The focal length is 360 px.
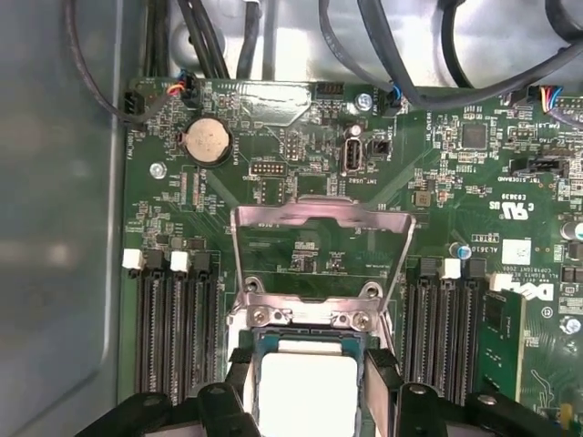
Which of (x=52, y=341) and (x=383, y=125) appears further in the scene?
(x=383, y=125)

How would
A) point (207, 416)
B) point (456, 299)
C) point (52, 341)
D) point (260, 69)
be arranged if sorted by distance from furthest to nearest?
point (260, 69) > point (456, 299) > point (52, 341) > point (207, 416)

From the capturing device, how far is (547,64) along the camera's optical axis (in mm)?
154

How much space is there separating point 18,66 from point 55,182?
0.04 m

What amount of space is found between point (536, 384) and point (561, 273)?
0.177 ft

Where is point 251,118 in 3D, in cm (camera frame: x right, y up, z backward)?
(-1.9, 4.9, -17.0)

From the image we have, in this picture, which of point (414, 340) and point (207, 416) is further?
point (414, 340)

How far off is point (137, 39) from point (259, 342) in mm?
160

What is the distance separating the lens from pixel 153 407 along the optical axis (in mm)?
95

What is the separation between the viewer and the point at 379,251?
0.556 feet

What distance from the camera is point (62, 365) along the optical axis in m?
0.14

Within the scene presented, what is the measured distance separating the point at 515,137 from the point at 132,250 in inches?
7.15

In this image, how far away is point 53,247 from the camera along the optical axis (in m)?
0.13

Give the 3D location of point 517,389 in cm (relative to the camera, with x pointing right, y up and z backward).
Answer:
(8.6, -6.3, -13.6)

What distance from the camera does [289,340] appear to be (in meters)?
0.16

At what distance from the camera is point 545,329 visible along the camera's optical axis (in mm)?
168

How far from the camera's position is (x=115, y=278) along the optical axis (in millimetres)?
168

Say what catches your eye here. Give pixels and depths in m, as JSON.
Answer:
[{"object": "metal load plate", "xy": [320, 214], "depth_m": 0.169}, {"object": "motherboard", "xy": [301, 156], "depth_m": 0.170}, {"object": "coin battery", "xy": [205, 142], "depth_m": 0.164}]
